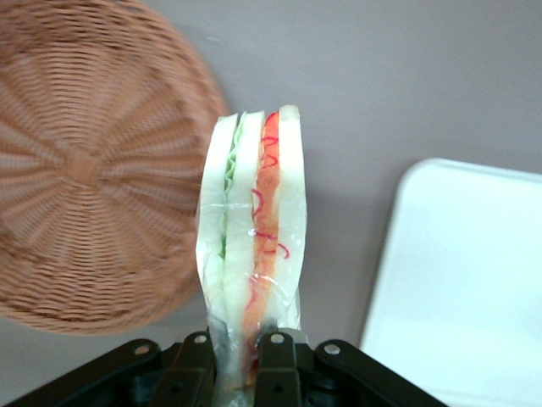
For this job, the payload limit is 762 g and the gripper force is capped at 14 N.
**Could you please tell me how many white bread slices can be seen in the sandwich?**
There are three white bread slices.

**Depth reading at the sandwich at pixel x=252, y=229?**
approximately 13.6 cm

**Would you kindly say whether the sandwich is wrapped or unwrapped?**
Wrapped in clear plastic

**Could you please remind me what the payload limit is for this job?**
762 g

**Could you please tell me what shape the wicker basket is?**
Round

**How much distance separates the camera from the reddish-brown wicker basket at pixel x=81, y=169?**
approximately 30.4 cm

